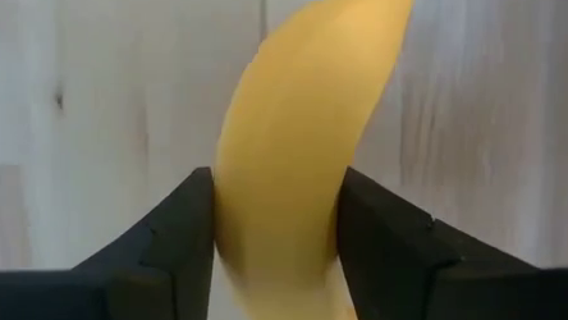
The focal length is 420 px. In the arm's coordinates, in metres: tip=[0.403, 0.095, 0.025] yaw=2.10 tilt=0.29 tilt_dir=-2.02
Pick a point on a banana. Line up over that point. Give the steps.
Banana: pixel (278, 173)
Going straight down, the gripper lands at: (273, 181)
Offset right in the image ≈ 0.002 m
Offset up in the image ≈ 0.008 m
Image right, in the arm's axes = (cos(yaw), sin(yaw)) = (cos(2.10), sin(2.10)) = (-0.505, 0.863)
Image up, in the arm's axes = (-sin(yaw), cos(yaw)) = (-0.863, -0.505)
Move = offset right × image right + offset up × image up = 0.002 × (-0.505, 0.863) + 0.008 × (-0.863, -0.505) = (-0.008, -0.002) m
Target = tip + move = (0.403, 0.095) + (-0.008, -0.002) = (0.395, 0.093) m
Distance to move = √((-0.008)² + (-0.002)²) = 0.008 m
Lined up before the move (within 0.02 m)? 0.008 < 0.02, so yes
